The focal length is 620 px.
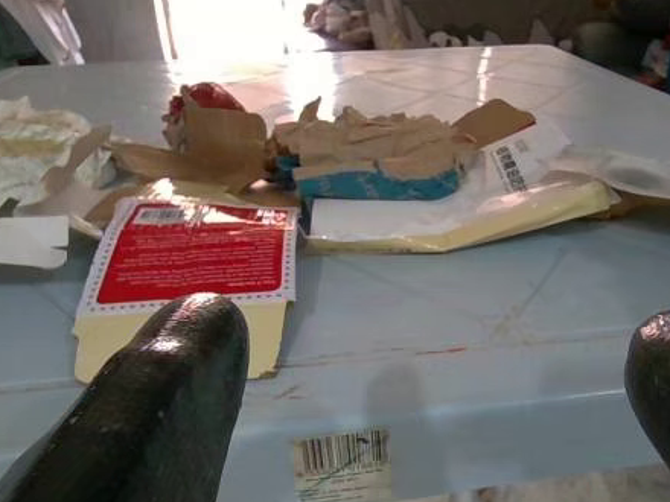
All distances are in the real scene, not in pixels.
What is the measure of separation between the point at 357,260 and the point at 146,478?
241 millimetres

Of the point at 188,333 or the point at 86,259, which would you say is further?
the point at 86,259

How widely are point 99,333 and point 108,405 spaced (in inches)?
7.21

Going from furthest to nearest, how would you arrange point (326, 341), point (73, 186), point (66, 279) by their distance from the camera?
1. point (73, 186)
2. point (66, 279)
3. point (326, 341)

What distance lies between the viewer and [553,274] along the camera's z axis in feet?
0.93

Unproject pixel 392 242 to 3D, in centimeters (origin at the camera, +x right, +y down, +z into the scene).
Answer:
(2.9, -0.4, 30.5)

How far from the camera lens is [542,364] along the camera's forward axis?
22.5 cm

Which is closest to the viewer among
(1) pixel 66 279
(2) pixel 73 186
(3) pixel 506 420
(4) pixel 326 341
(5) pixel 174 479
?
(5) pixel 174 479

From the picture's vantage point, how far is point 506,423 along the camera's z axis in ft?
0.69

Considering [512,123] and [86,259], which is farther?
[512,123]

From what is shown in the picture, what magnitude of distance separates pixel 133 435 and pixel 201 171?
0.34m

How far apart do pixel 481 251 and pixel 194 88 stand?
11.10 inches

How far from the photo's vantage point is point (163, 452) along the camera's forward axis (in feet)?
0.23

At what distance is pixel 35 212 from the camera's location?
1.090 ft

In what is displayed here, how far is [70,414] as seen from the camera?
0.234 ft

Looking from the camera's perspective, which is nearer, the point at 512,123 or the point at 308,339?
the point at 308,339

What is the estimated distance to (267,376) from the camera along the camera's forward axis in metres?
0.23

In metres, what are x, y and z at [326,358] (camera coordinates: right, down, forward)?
(-0.003, 0.041, 0.236)

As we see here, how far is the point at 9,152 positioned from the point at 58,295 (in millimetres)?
181

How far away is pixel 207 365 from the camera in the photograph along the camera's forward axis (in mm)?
84

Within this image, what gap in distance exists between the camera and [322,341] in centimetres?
24.5

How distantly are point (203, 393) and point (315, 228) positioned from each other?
0.24 metres

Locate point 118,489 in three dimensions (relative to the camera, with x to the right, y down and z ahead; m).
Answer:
(-0.022, 0.024, 0.064)
